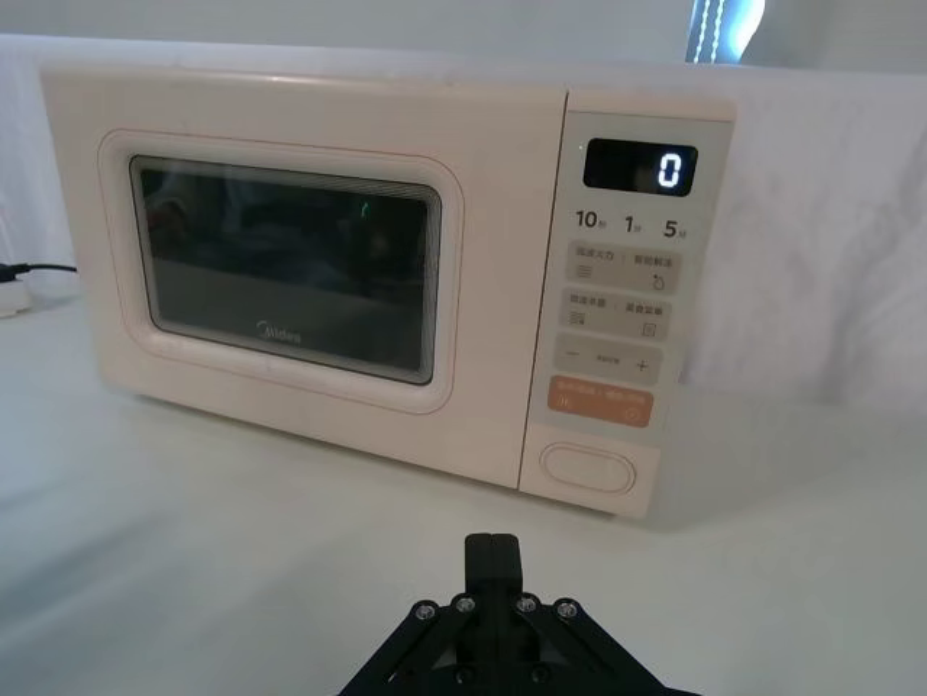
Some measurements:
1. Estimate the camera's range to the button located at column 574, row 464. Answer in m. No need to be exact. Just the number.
0.35
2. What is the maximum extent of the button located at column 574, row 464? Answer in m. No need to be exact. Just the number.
0.06
